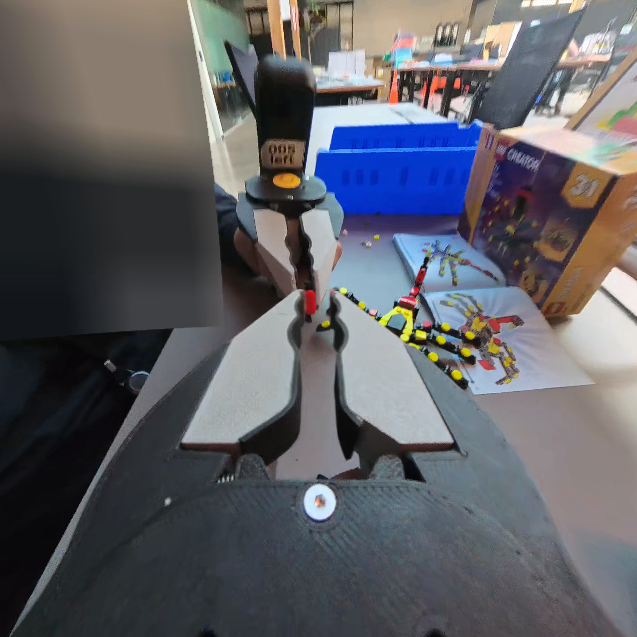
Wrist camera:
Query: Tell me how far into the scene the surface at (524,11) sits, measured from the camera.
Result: Approx. 443.1 cm
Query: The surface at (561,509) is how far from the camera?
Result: Approx. 16.4 cm
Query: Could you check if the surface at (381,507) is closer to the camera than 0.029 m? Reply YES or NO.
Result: NO
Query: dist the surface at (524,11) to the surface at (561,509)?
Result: Approx. 748.6 cm
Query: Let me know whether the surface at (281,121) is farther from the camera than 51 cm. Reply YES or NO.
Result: NO
